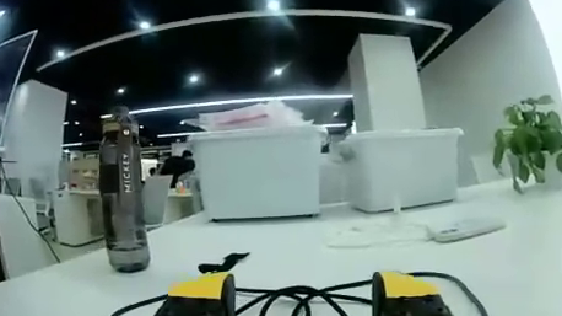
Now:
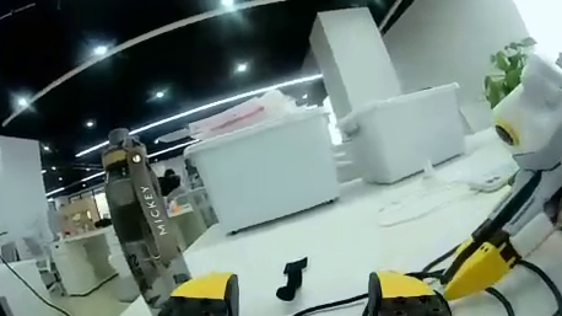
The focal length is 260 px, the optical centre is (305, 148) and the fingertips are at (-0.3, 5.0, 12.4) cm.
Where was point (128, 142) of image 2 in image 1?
[124, 117]
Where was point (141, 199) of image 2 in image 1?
[120, 163]
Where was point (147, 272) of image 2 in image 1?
[116, 224]
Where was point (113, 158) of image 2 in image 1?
[110, 126]
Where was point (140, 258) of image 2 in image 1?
[113, 211]
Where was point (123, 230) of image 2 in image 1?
[103, 184]
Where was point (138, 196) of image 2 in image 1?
[118, 160]
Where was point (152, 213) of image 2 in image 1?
[124, 175]
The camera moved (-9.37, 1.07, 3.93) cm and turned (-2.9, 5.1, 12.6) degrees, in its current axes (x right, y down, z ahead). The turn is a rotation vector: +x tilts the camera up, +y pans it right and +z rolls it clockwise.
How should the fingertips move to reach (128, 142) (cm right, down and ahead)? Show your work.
Match in image 1: (124, 117)
Lens distortion: too large to triangulate
Depth ≈ 24.3 cm
Right of the camera ≈ -19.9 cm
Down from the camera ≈ -0.8 cm
From the fingertips = (right, down, depth) - fingertips = (-19.9, -0.8, 24.3) - (-0.3, 5.0, 12.4) = (-19.6, -5.8, 11.9) cm
Is that point where the fingertips would close? no
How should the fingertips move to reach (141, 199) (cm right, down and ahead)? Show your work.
Match in image 1: (120, 163)
Lens distortion: too large to triangulate
Depth ≈ 21.8 cm
Right of the camera ≈ -16.3 cm
Down from the camera ≈ 5.1 cm
From the fingertips = (right, down, depth) - fingertips = (-16.3, 5.1, 21.8) - (-0.3, 5.0, 12.4) = (-16.0, 0.1, 9.4) cm
Is that point where the fingertips would close? no
